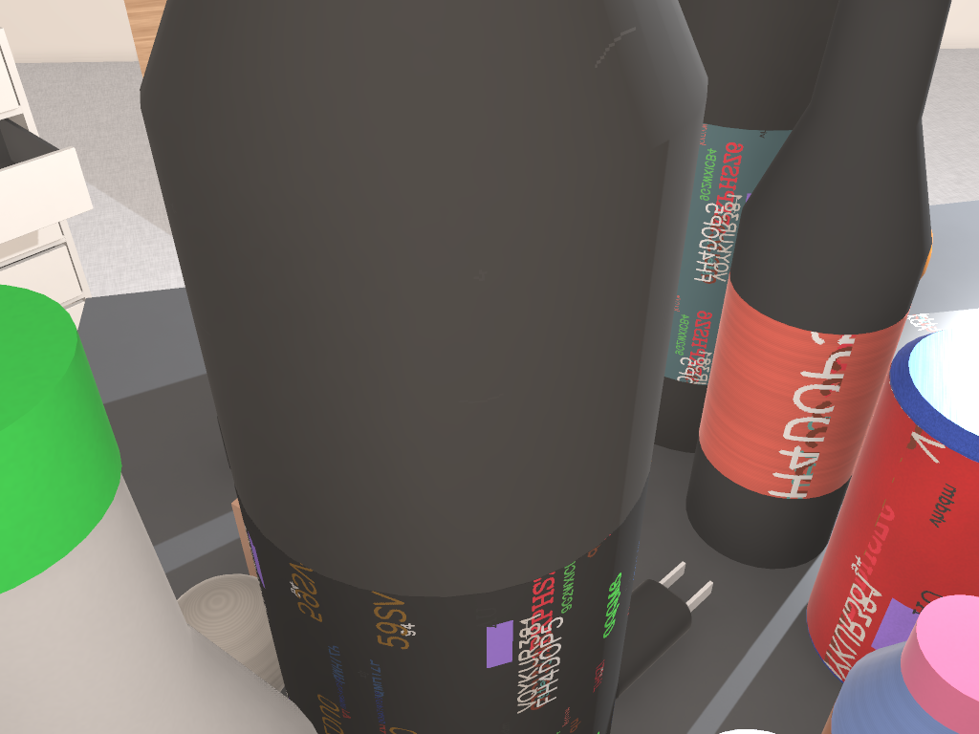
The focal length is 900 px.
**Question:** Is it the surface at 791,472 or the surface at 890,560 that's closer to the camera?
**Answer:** The surface at 890,560.

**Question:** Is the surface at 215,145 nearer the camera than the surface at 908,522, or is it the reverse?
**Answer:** The surface at 215,145.

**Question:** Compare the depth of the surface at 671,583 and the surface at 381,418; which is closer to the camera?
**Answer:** The surface at 381,418.

